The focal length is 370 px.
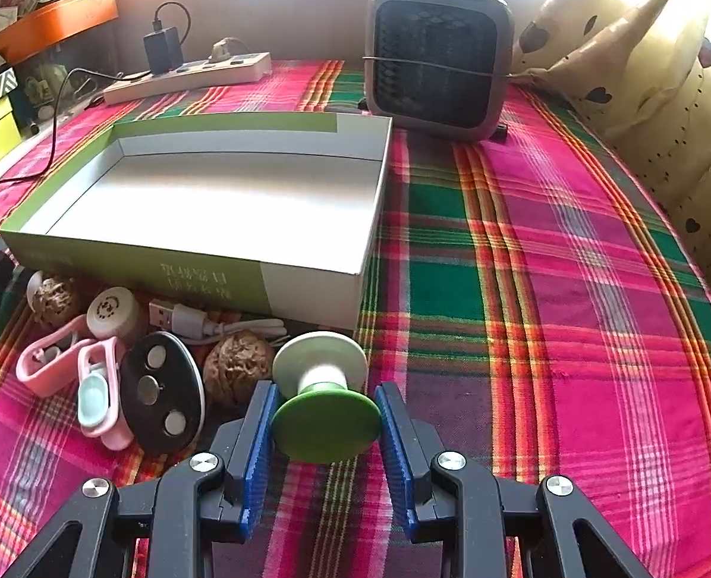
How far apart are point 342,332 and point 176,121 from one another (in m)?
0.219

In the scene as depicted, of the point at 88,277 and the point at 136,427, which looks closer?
the point at 136,427

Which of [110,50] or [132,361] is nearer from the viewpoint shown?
[132,361]

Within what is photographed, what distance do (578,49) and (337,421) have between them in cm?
53.8

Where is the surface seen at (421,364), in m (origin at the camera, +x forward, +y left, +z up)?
(0.148, -0.027, -0.031)

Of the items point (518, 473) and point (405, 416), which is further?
point (518, 473)

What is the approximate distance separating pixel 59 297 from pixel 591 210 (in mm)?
342

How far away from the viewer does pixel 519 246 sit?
0.652 ft

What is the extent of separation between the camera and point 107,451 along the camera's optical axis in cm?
11.2

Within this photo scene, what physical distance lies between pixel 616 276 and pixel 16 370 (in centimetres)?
33.3

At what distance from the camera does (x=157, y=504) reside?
0.182 feet

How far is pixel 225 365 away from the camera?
0.119 metres

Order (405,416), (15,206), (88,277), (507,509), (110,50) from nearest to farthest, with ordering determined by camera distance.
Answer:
(507,509)
(405,416)
(88,277)
(15,206)
(110,50)

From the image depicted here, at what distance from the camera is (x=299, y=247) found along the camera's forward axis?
0.189 metres

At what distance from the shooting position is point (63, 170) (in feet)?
0.665

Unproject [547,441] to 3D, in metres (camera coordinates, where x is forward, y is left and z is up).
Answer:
(0.124, -0.079, -0.060)

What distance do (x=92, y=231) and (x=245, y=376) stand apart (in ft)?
0.576

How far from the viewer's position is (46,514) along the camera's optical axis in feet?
0.286

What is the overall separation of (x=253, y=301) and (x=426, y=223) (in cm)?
11.1

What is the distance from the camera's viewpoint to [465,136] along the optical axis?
0.893 ft

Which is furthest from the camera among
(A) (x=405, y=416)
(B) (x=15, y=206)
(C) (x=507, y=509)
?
(B) (x=15, y=206)

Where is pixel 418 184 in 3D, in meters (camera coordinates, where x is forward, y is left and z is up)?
(0.237, -0.043, 0.070)

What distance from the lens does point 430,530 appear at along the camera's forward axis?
0.062 m
